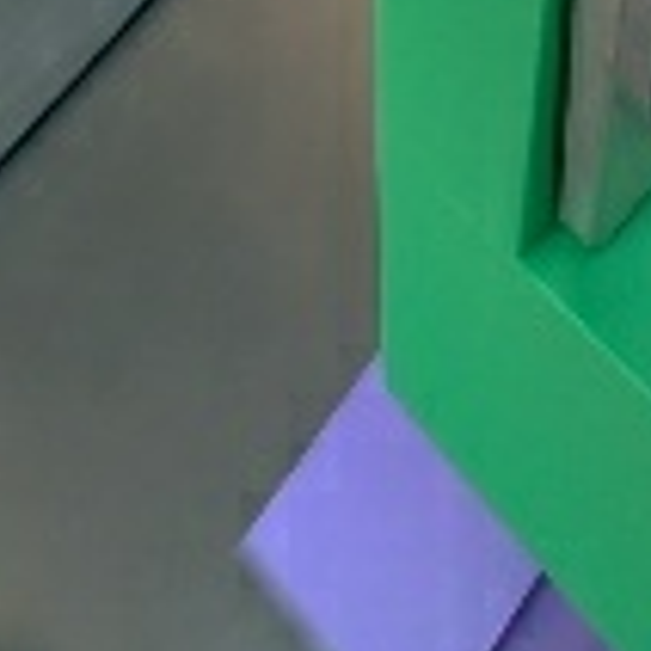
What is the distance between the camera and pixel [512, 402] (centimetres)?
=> about 15.5 centimetres
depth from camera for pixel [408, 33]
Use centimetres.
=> about 13.5 centimetres
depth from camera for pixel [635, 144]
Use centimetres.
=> about 12.8 centimetres
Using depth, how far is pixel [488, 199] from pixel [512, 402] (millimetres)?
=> about 30 millimetres
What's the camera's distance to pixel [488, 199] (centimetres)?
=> about 13.6 centimetres
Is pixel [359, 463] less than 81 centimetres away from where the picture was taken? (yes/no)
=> yes
